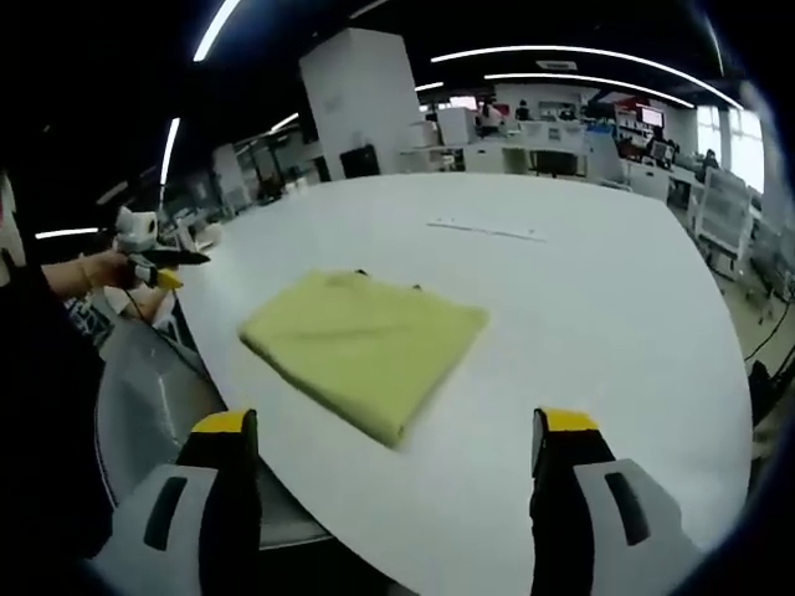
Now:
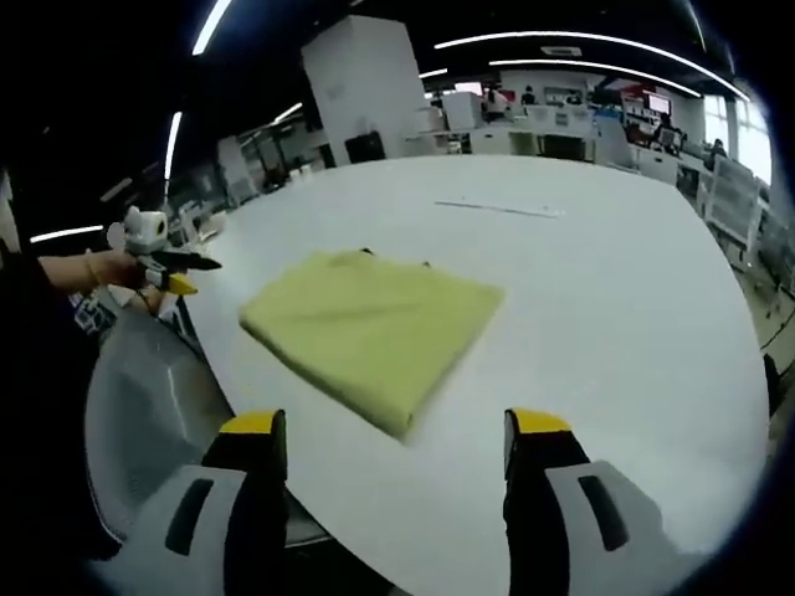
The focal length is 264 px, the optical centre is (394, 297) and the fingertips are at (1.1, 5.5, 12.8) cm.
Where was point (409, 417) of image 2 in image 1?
[400, 429]
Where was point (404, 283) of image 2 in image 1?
[396, 305]
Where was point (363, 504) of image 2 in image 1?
[359, 506]
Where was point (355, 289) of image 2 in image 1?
[350, 310]
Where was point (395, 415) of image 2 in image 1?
[387, 427]
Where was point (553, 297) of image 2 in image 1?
[536, 319]
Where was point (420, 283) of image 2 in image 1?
[411, 305]
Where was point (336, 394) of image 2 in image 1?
[332, 407]
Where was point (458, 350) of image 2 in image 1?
[446, 368]
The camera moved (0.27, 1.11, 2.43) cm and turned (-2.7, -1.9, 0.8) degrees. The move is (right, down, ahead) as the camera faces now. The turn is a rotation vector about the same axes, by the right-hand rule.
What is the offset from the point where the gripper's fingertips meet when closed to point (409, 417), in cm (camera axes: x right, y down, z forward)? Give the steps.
Same point in image 1: (400, 429)
Lens distortion: small
Corrected for the turn = (400, 429) rotated by (2.7, 1.9, -0.8) degrees = (410, 414)
Parallax in y = 414 - 417 = -3 px, too small to triangulate
Estimated depth ~ 20.8 cm
Right of the camera ~ 1.3 cm
Down from the camera ~ 10.3 cm
Offset = (right, down, depth) - fingertips = (1.3, 10.3, 20.8) - (1.1, 5.5, 12.8) = (0.2, 4.8, 8.0) cm
Is that point where the fingertips would close? no
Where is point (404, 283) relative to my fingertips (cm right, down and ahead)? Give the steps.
Same point in image 1: (396, 305)
Lens distortion: small
Corrected for the turn = (396, 305) rotated by (2.7, 1.9, -0.8) degrees = (405, 292)
Parallax in y = 292 - 283 = 9 px, too small to triangulate
Estimated depth ~ 35.6 cm
Right of the camera = (x - centre x) * depth / focal length = (404 - 394) * 35.6 / 264 = 1.3 cm
Down from the camera = (y - centre y) * depth / focal length = (283 - 297) * 35.6 / 264 = -1.9 cm
Offset = (right, down, depth) - fingertips = (1.3, -1.9, 35.6) - (1.1, 5.5, 12.8) = (0.2, -7.4, 22.8) cm
Is that point where the fingertips would close? no
